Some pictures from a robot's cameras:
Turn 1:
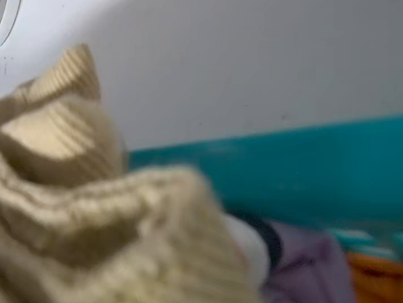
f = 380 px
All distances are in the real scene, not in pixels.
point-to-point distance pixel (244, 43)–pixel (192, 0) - 48 millimetres
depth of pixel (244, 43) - 214 millimetres
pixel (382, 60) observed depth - 177 millimetres
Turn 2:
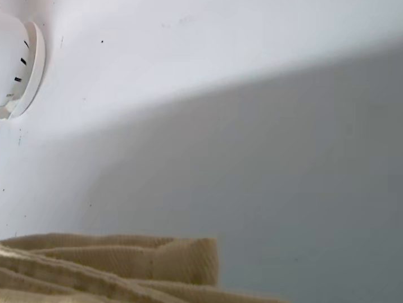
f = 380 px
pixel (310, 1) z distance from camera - 257 millimetres
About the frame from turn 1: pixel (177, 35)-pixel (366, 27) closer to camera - pixel (366, 27)
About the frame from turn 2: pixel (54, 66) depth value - 406 millimetres
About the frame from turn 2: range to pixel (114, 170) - 302 millimetres
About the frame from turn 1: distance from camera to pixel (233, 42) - 218 millimetres
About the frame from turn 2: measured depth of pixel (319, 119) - 230 millimetres
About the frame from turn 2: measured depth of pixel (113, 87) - 336 millimetres
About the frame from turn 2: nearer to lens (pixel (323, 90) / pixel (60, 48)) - pixel (323, 90)
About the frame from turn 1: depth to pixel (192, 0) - 240 millimetres
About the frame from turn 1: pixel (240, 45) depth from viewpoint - 215 millimetres
